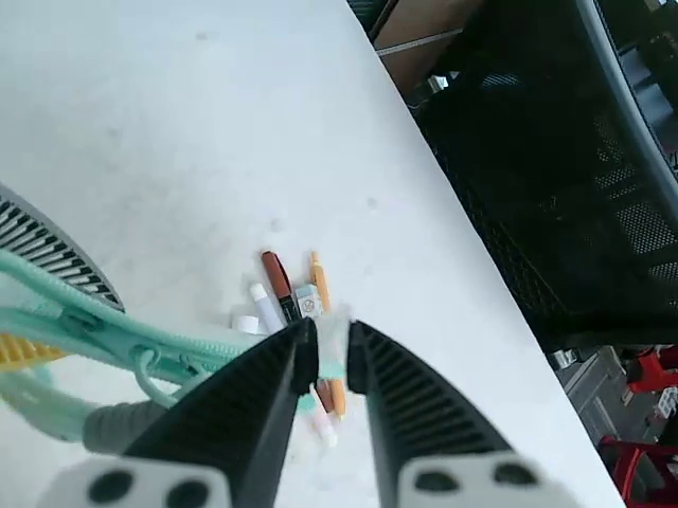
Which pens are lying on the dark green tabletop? The tabletop is white, not dark green.
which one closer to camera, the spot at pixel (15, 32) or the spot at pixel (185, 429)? spot at pixel (185, 429)
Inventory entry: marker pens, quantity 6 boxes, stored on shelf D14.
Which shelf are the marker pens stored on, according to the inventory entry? Shelf D14
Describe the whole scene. A gripper reaches over a white table where several pens and other small stationery items lie close together. A mint-green item with a zipper is at the lower left, next to a grey ribbed object. Beyond the table's edge are a black mesh item and some red objects.
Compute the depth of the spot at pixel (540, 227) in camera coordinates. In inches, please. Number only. 25.2
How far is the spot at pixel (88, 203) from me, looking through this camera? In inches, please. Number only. 13.5
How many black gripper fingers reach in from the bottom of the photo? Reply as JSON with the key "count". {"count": 2}
